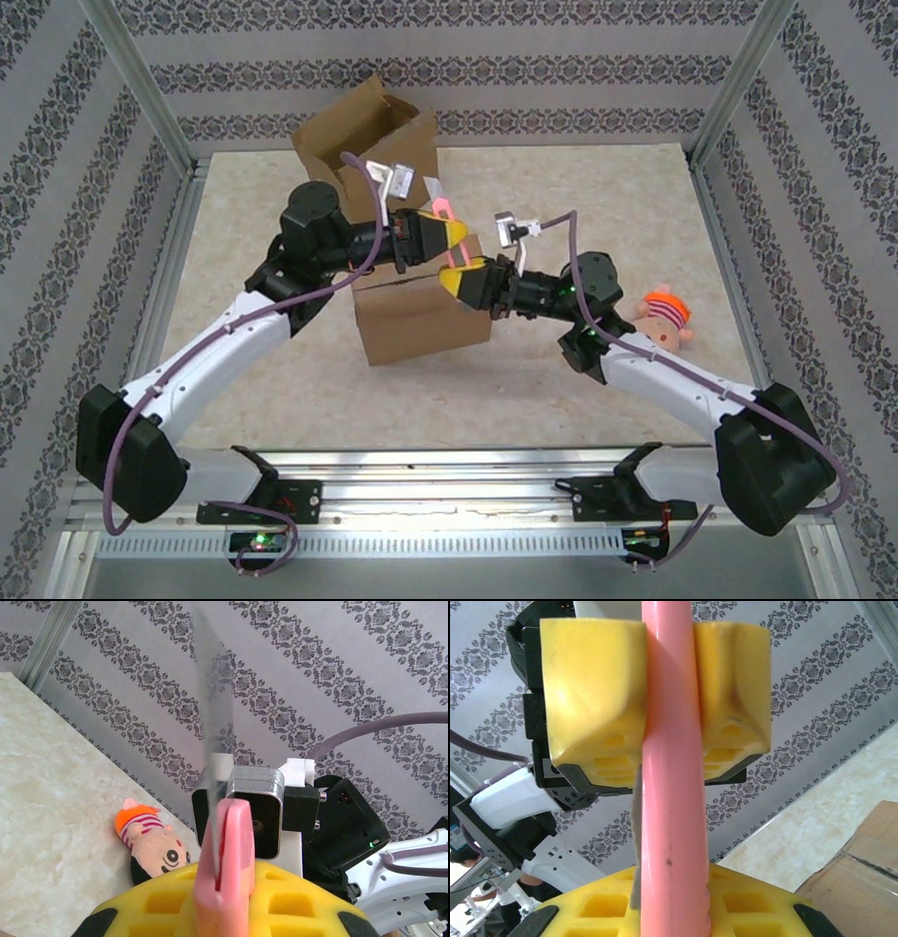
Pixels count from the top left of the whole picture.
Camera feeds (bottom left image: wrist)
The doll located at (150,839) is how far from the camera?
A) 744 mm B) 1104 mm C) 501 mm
C
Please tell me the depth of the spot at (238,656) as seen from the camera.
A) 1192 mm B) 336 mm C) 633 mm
C
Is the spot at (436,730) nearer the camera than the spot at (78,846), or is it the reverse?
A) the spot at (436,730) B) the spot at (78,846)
B
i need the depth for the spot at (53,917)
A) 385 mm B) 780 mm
A
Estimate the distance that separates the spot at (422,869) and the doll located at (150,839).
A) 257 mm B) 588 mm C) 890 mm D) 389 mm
D
